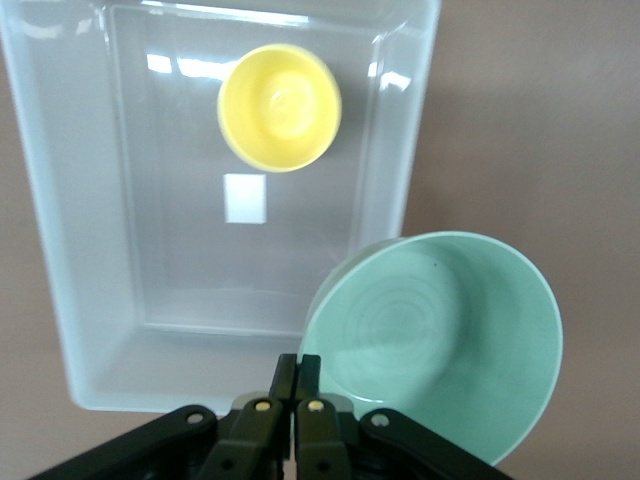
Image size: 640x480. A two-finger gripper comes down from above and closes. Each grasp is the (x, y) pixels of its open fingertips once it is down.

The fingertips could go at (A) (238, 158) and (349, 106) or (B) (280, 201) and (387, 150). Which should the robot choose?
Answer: A

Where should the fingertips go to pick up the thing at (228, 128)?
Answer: [[247, 48], [313, 165]]

